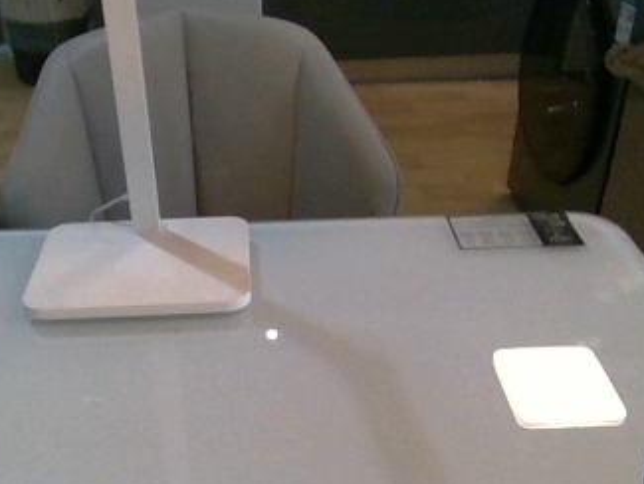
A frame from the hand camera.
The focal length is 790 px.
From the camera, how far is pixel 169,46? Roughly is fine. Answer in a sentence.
The camera sees pixel 169,46 at a depth of 1.05 m.
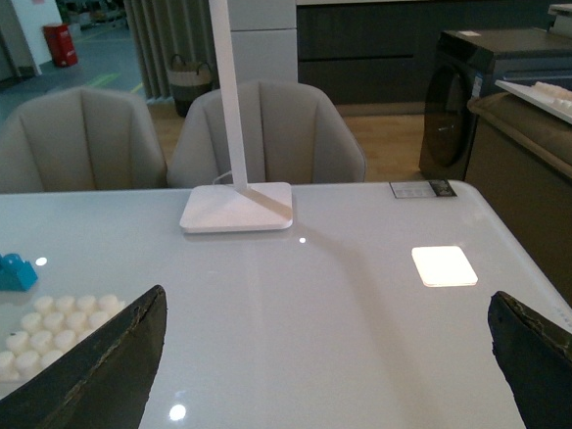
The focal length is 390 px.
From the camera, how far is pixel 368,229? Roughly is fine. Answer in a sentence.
The camera sees pixel 368,229 at a depth of 0.76 m.
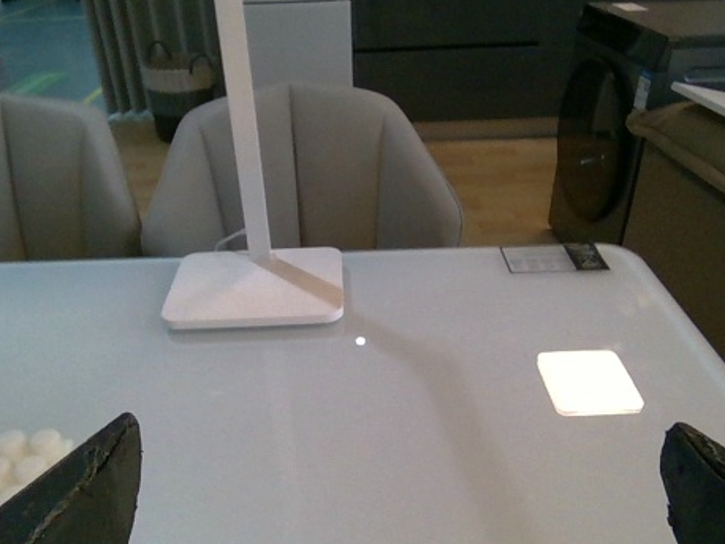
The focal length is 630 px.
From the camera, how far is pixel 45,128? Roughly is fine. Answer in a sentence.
The camera sees pixel 45,128 at a depth of 1.03 m.
